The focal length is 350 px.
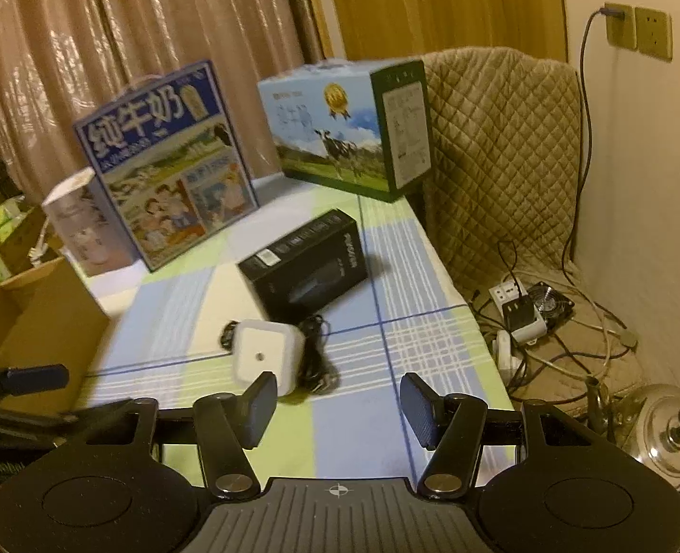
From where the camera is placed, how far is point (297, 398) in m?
0.312

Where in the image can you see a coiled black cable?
(315, 356)

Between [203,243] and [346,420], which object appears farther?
[203,243]

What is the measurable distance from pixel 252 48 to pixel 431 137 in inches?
42.63

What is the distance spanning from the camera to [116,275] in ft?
1.847

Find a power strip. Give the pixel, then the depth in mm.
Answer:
(528,332), 613 mm

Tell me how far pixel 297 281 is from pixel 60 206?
1.595 feet

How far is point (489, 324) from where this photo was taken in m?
0.685

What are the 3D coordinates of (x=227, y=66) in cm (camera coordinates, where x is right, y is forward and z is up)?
(-47.6, 126.7, 89.6)

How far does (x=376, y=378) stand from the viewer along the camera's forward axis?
0.311m

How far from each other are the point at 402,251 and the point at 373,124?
0.181 metres

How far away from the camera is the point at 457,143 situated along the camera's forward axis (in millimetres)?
633

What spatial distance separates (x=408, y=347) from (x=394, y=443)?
99mm

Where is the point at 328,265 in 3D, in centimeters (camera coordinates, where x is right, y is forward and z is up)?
(-1.2, 37.3, 1.2)

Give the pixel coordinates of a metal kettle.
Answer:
[673, 433]

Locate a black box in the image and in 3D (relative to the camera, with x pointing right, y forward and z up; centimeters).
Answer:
(308, 265), at (-3.2, 35.7, 1.2)

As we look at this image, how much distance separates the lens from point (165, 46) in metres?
1.144

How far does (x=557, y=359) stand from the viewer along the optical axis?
600 millimetres

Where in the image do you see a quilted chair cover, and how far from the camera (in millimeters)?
[501,155], 658 millimeters

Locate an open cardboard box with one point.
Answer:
(38, 318)

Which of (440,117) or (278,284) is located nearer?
(278,284)

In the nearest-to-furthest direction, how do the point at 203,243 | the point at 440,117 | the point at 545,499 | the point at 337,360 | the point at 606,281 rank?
the point at 545,499 → the point at 337,360 → the point at 203,243 → the point at 440,117 → the point at 606,281

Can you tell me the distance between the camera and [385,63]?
0.434m
